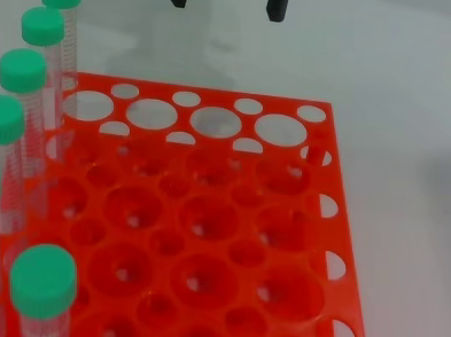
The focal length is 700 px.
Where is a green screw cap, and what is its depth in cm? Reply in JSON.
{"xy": [45, 272], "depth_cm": 22.1}
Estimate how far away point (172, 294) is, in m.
0.299
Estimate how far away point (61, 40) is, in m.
0.343
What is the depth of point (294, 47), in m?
0.552
